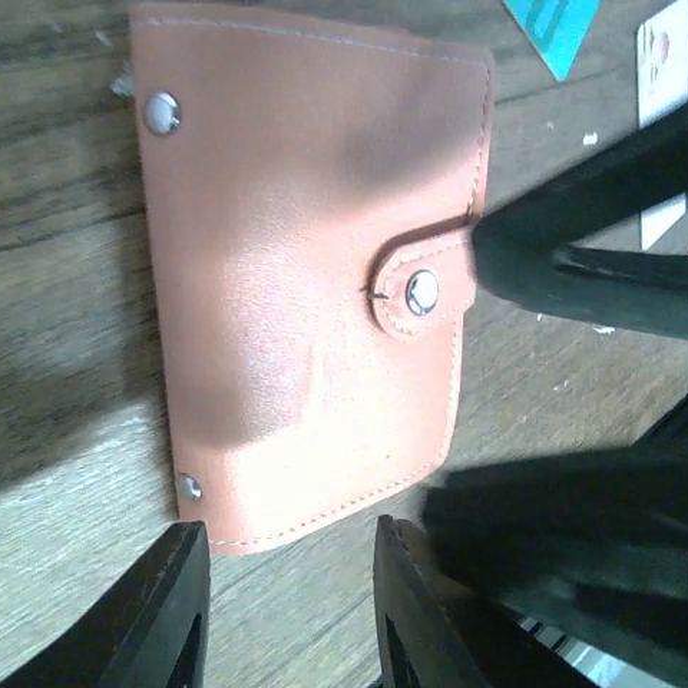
Input: My fingers vs the salmon-pink leather-like folding card holder located at (314, 151): how far apart, left to right?
Output: right by 0.4 centimetres
Input: I'd like the distance from the camera to the salmon-pink leather-like folding card holder located at (314, 151).
Output: 10.2 centimetres
Input: Left or right of the claw is the blue VIP card located at (556, 25)?
Output: right
Input: Moving forward 20 centimetres along where it's aimed, does the hand stay short of the blue VIP card located at (556, 25)?
Output: no
